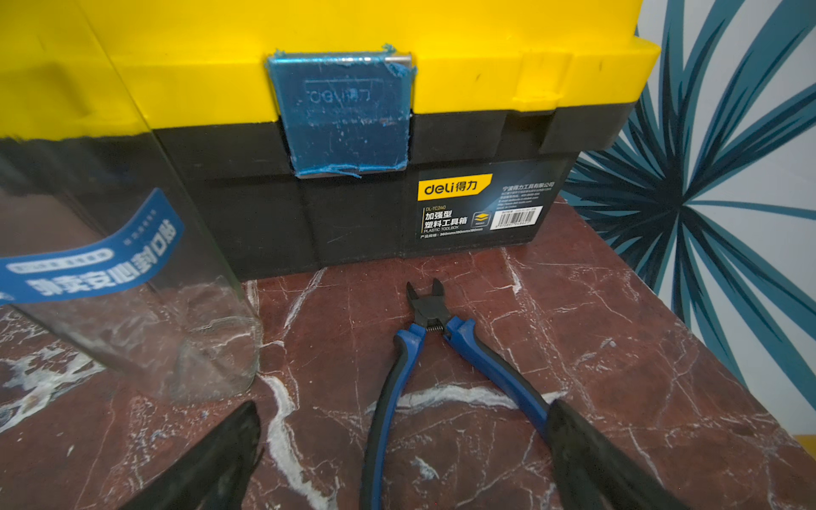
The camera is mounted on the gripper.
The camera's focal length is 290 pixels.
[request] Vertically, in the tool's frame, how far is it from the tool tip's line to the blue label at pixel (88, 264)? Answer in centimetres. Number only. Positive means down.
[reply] -4.3
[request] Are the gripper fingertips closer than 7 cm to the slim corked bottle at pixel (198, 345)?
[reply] No.
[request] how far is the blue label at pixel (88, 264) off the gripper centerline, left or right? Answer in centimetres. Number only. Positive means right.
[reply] -10.2
